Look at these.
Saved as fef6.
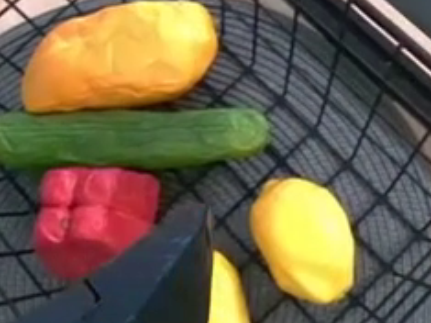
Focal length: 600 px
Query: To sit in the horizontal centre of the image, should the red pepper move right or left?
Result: Right
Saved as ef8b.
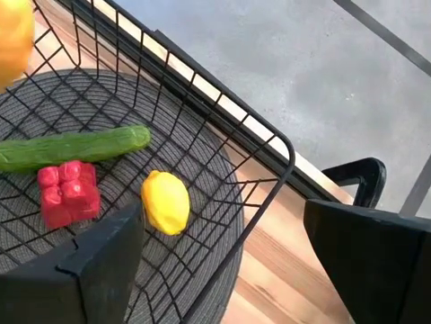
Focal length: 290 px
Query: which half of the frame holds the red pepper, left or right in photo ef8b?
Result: Left
